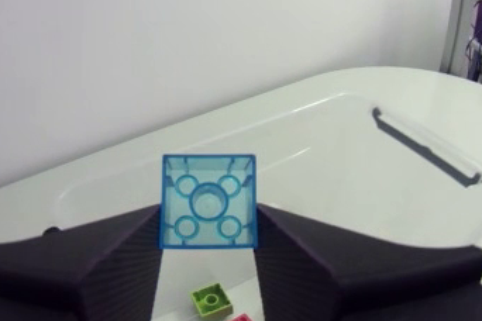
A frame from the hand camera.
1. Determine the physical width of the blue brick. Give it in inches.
The real-world width of the blue brick is close to 1.3 inches.
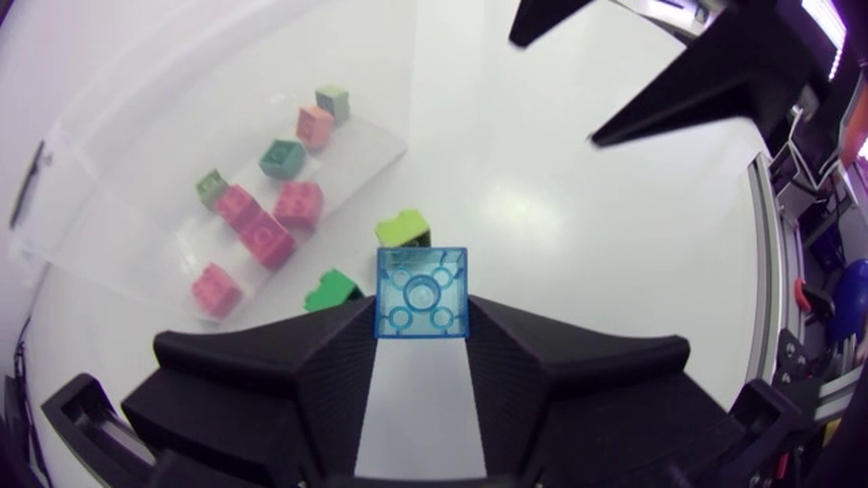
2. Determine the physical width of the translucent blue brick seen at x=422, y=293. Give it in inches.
The real-world width of the translucent blue brick seen at x=422, y=293 is close to 1.2 inches.
